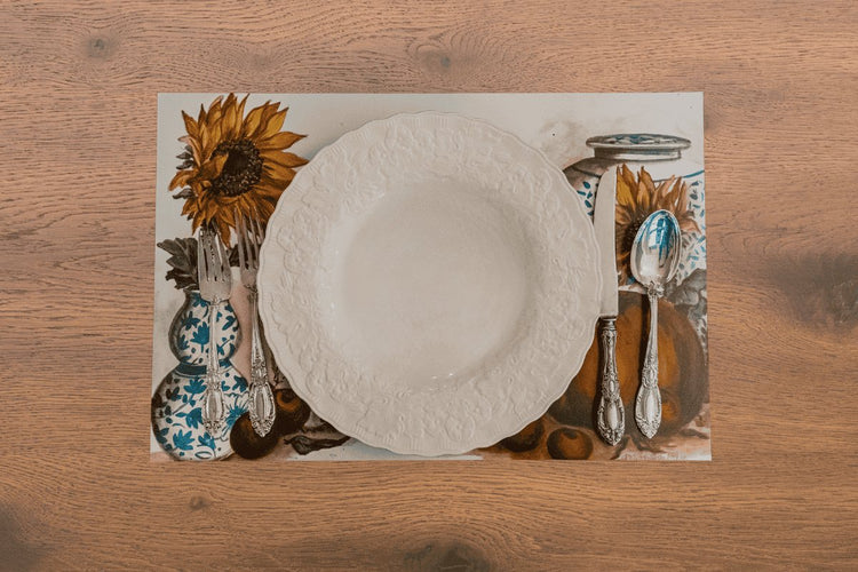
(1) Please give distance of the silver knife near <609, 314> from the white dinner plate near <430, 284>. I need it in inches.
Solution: 5.9
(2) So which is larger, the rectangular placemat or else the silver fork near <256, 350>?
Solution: rectangular placemat
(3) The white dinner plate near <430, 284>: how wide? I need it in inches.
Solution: 11.0
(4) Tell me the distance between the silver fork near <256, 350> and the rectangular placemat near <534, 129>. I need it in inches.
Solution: 11.9
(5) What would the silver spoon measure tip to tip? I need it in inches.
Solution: 7.4
